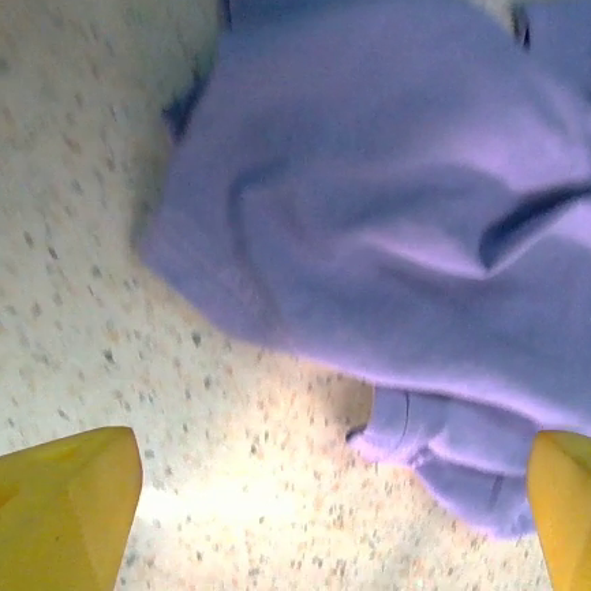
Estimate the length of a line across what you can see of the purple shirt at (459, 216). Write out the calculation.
Actual span ≈ 19.3 cm
Opposite edges: (423, 481), (487, 14)
Span in pixels = √((487 − 423)² + (481 − 14)²) = 471 px
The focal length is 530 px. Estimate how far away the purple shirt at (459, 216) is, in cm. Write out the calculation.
Depth = focal length × actual span / span in pixels = 530 × 19.3 / 471 = 21.7 cm
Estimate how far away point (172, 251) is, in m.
0.17
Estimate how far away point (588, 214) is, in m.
0.24
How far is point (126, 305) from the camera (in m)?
0.16
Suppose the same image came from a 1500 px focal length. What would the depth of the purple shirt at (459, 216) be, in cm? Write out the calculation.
Depth = focal length × actual span / span in pixels = 1500 × 19.3 / 471 = 61.5 cm
